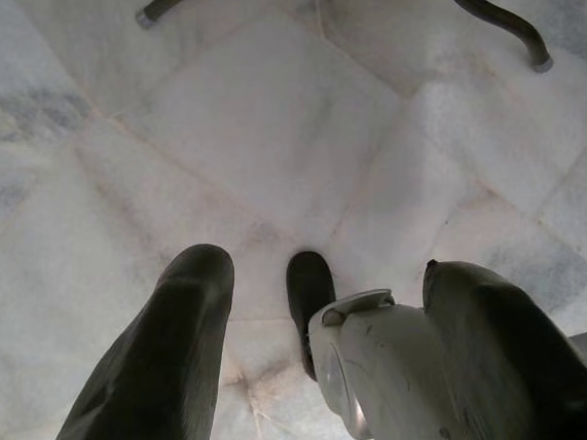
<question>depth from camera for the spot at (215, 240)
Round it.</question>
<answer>64 centimetres</answer>
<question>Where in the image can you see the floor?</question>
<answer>(267, 134)</answer>
